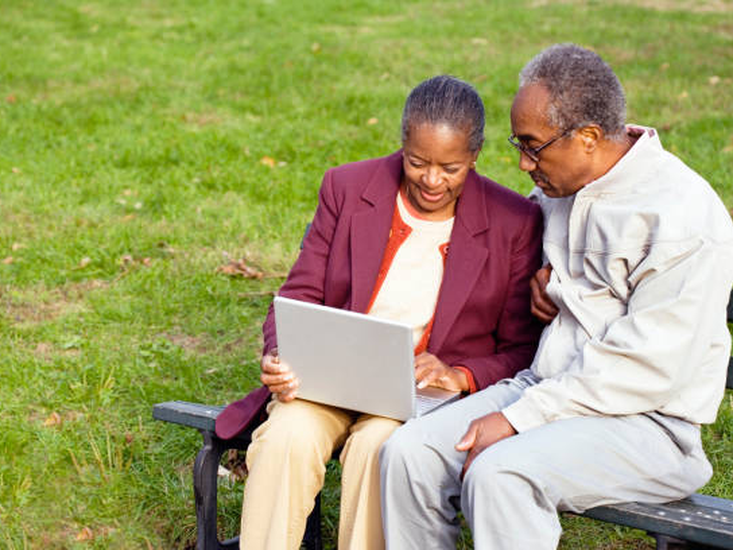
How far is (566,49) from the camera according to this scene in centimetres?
311

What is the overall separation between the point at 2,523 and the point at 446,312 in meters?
1.86

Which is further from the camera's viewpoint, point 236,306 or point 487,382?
point 236,306

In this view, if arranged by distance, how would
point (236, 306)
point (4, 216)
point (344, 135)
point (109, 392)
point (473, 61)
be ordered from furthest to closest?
point (473, 61) > point (344, 135) > point (4, 216) > point (236, 306) > point (109, 392)

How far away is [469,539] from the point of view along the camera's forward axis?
377 cm

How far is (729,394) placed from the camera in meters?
4.53

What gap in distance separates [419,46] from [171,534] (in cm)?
703

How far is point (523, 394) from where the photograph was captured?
3003mm

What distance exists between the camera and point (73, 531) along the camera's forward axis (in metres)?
3.84

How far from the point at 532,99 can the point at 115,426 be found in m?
2.36

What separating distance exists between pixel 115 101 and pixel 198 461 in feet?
19.5

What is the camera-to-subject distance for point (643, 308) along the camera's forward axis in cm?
292

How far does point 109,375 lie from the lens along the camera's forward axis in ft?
15.5

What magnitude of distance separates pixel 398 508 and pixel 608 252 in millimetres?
961

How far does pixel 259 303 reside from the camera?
18.0 ft

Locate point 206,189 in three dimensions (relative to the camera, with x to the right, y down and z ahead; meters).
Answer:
(-1.06, -0.57, 6.91)

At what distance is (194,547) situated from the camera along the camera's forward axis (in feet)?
12.5

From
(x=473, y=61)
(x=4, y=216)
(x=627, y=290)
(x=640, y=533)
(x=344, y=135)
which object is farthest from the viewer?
(x=473, y=61)

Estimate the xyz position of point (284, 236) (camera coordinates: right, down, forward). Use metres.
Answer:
(-0.48, -0.23, 6.09)

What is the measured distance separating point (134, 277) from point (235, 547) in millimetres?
2428

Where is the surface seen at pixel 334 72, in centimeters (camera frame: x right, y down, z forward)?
(-28, -181, 926)

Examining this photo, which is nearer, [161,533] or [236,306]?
[161,533]

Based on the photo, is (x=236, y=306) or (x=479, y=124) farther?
(x=236, y=306)
